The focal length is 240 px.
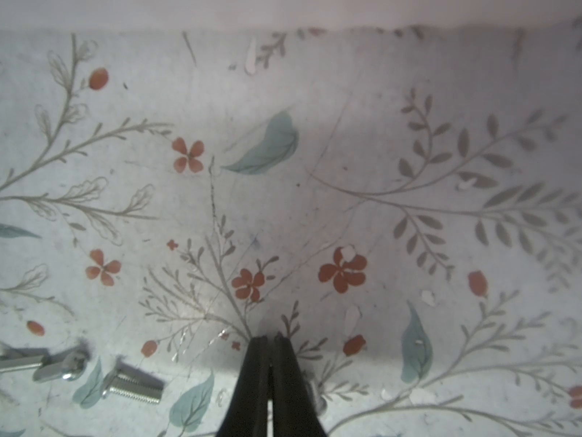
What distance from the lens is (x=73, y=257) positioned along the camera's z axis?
0.298 feet

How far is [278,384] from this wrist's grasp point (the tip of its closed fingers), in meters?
0.025

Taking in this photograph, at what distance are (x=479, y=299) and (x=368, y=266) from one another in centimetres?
4.3

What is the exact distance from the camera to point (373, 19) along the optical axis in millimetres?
79

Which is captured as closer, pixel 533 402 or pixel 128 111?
pixel 128 111

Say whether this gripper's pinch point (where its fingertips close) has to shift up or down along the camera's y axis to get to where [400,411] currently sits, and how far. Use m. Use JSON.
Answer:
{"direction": "down", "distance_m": 0.026}

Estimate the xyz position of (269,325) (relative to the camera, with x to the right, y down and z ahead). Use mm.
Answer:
(-9, 40, 99)

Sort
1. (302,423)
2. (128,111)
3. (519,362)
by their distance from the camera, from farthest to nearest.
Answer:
(519,362) → (128,111) → (302,423)

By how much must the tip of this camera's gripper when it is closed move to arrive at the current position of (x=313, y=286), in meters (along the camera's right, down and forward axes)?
(0.016, -0.025, 0.000)

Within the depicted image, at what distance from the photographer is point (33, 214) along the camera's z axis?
87 mm

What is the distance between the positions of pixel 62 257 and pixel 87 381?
5.4 cm

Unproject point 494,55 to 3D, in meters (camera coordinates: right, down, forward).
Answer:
(0.064, -0.048, 0.083)

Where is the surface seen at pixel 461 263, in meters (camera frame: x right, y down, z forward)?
(0.062, 0.015, 0.096)

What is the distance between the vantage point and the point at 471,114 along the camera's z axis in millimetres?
86

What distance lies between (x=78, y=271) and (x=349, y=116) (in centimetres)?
11.8

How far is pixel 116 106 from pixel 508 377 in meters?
0.177

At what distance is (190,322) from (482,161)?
0.121 meters

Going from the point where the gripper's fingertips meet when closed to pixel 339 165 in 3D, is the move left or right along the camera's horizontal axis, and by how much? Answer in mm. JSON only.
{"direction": "right", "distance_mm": 25}

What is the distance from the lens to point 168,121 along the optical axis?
0.083 meters

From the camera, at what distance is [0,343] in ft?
0.320

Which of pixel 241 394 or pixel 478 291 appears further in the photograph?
pixel 478 291

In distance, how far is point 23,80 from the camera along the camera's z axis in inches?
3.07

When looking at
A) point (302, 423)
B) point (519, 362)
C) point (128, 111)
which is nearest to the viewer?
point (302, 423)

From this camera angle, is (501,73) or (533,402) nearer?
(501,73)

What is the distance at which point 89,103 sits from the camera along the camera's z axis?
0.080 metres

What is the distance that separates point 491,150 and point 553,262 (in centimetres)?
4.5

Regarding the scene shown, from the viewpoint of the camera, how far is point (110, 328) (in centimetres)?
9.7
